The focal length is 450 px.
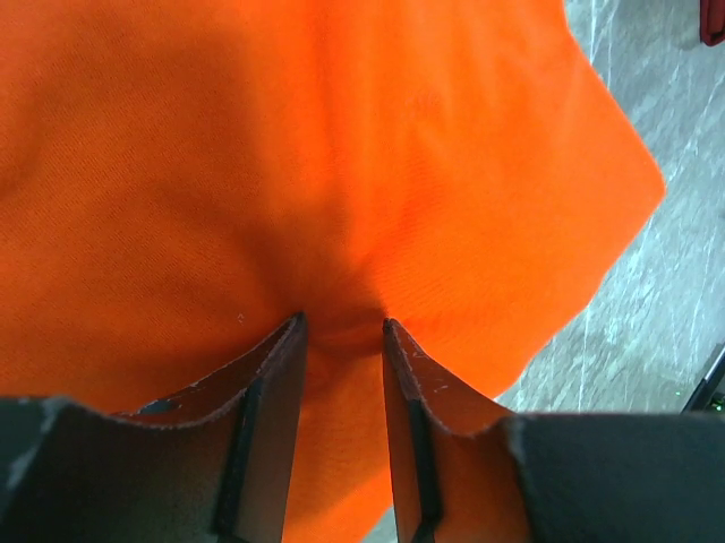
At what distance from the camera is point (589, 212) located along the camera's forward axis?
0.612 feet

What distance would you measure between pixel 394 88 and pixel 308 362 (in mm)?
90

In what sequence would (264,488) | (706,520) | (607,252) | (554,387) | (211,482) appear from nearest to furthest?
(706,520) → (211,482) → (264,488) → (607,252) → (554,387)

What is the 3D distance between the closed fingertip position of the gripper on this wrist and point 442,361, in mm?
43

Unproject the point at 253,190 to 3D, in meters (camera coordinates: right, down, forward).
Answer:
(-0.028, -0.022, 0.117)

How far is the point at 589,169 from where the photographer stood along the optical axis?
18.4cm

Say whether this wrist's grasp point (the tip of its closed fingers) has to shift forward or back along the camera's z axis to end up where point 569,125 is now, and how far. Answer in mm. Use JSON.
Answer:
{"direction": "forward", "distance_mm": 27}

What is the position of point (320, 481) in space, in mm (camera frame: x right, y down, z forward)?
(-14, 69, 147)

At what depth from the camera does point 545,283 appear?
0.597 ft

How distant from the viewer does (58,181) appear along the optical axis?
9.5 centimetres

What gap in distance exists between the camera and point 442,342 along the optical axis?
0.16m

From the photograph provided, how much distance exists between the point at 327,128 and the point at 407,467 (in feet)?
0.30

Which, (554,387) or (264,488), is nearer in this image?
(264,488)

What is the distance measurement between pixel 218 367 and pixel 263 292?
0.02m

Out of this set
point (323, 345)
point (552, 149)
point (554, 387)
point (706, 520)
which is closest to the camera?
point (706, 520)

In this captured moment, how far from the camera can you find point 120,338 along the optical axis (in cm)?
10.7

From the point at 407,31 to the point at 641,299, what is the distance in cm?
31.0

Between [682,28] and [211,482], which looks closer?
[211,482]

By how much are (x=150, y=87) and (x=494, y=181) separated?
0.387 ft

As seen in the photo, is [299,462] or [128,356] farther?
[299,462]

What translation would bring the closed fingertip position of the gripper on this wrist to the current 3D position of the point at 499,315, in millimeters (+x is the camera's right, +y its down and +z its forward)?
(60, -2, 24)

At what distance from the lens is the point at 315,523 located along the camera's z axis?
15.0 cm

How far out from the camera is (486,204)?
0.17 meters

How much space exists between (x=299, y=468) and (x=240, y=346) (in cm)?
4.8

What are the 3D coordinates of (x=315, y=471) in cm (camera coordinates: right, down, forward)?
(-1.5, 6.5, 14.6)

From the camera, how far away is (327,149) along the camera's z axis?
127 mm

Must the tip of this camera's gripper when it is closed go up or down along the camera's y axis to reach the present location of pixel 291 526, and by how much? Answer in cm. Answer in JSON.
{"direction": "down", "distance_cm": 6.6}
